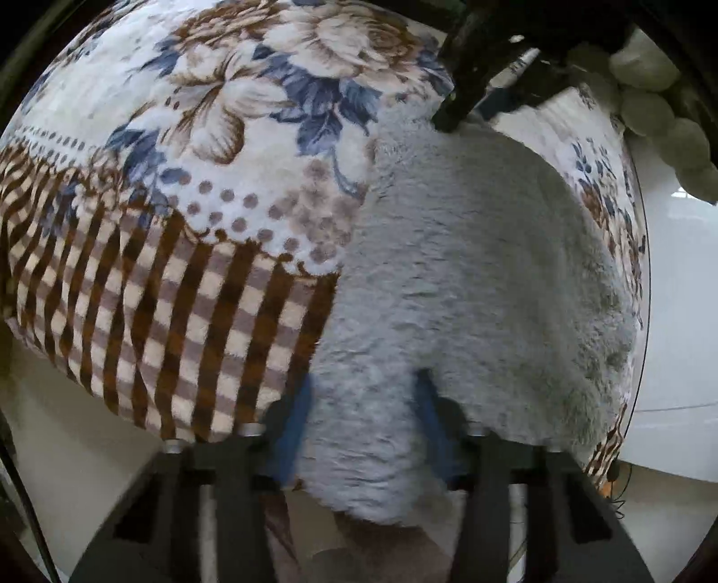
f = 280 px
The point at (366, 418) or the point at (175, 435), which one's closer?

The point at (366, 418) is in front.

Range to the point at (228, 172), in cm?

17.3 cm from the camera.

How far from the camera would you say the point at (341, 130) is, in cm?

Somewhere near 19.9 cm.

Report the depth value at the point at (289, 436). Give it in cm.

7.9 cm, roughly.

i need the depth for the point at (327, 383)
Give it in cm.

Somewhere near 11.7 cm.

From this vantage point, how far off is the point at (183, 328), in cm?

The point at (183, 328) sits about 15.8 cm away.

